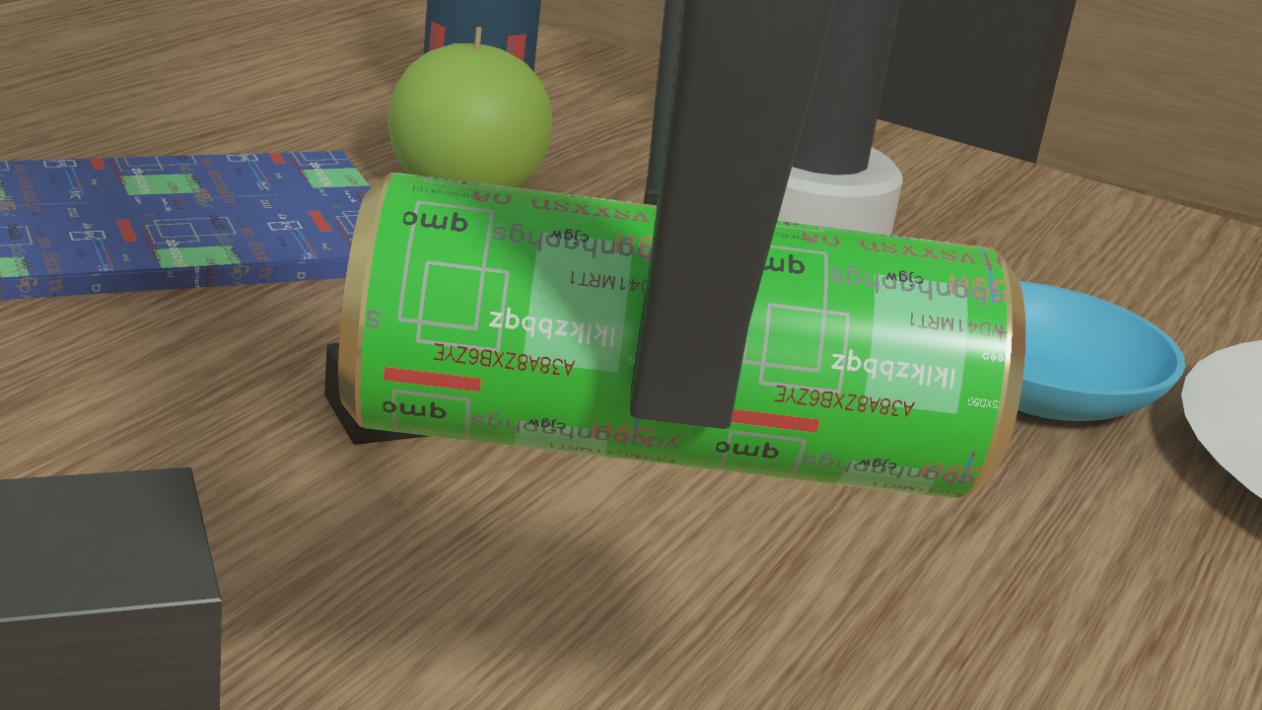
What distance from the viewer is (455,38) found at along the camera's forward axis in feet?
2.766

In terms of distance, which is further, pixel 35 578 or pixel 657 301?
pixel 35 578

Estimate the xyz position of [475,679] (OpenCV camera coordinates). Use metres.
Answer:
(-0.044, 0.092, 0.469)

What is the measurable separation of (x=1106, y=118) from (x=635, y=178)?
2.641 meters

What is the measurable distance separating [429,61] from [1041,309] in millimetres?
296

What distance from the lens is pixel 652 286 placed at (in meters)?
0.298

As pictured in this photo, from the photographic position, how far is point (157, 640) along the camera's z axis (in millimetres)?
387

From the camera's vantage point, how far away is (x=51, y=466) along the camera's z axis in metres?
0.540

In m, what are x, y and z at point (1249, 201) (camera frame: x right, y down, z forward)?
(1.206, -0.299, 3.247)

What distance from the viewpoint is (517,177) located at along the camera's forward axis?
0.772 m

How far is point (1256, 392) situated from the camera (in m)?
0.682

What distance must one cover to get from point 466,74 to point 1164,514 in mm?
357

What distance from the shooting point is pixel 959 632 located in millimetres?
521

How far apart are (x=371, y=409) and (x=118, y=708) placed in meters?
0.117

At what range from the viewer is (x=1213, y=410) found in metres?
0.654

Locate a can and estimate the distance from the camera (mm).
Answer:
(563, 321), 320 mm

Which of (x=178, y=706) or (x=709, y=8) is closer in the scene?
(x=709, y=8)
